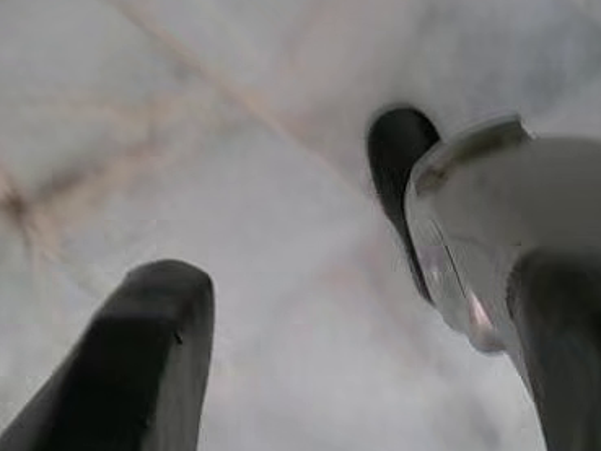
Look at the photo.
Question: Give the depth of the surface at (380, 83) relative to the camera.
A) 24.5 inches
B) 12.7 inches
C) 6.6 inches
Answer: A

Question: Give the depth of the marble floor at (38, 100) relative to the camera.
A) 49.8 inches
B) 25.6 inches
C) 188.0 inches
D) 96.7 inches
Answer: B

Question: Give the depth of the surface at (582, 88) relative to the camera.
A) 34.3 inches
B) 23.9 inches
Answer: B

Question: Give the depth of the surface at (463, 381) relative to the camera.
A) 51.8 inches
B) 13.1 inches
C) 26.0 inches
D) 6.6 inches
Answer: C

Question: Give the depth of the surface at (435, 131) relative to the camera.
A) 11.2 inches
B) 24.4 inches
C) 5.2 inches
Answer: B

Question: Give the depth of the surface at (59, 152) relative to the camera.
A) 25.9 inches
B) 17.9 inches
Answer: A

